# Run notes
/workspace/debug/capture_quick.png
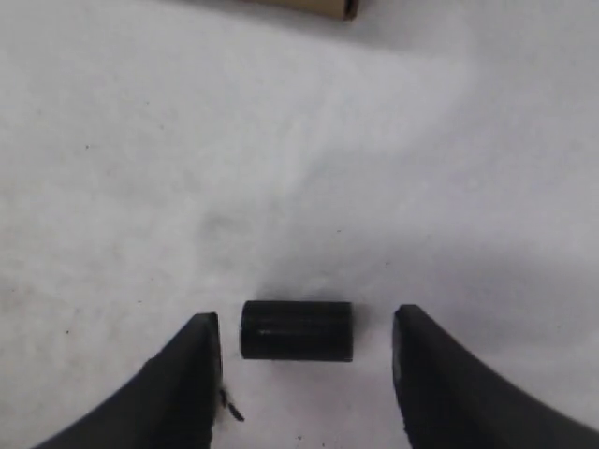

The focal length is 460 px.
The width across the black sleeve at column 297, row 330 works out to 0.017 metres.
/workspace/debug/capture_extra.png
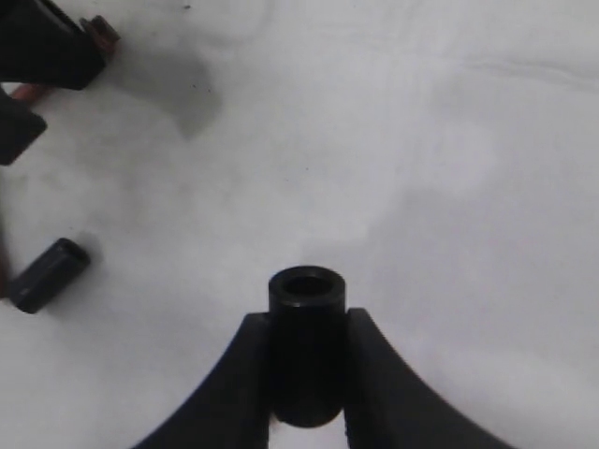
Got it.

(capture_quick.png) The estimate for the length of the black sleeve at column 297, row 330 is 0.033 metres.
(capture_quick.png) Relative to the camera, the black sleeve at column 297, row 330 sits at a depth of 0.137 metres.
